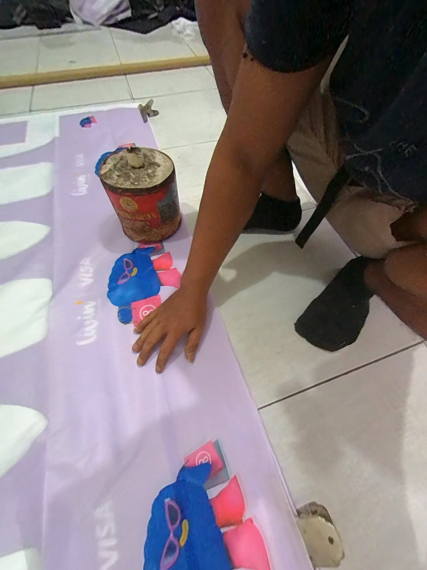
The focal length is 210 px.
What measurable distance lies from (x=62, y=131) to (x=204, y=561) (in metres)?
1.125

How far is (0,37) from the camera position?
1.140 meters

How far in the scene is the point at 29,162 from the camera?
670mm

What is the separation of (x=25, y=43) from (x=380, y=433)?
2276mm

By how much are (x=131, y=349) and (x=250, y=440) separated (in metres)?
0.257

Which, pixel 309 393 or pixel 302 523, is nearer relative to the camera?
pixel 302 523

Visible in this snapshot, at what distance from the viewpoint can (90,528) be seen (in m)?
0.283

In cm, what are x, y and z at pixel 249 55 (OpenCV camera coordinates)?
(3.4, -21.7, 19.9)

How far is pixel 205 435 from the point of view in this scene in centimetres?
33.6

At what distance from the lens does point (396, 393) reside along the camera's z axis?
379 millimetres

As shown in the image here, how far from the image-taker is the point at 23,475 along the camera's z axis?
0.300 metres

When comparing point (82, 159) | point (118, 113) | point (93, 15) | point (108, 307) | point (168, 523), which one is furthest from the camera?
point (93, 15)

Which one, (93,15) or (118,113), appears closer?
(118,113)

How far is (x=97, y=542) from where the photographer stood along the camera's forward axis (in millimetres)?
278

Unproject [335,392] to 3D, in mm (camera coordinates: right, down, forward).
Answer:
(220, 195, 378)

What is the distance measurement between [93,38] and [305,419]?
2.411m

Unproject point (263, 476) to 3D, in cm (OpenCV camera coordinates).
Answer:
(7.5, 28.6, 31.3)

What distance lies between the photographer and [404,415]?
0.362 m

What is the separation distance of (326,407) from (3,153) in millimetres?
1080

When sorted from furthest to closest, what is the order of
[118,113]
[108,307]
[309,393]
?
[118,113] > [108,307] > [309,393]

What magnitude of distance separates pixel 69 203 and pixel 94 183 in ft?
0.333

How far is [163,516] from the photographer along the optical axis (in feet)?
0.943

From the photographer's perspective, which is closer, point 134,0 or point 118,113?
point 118,113
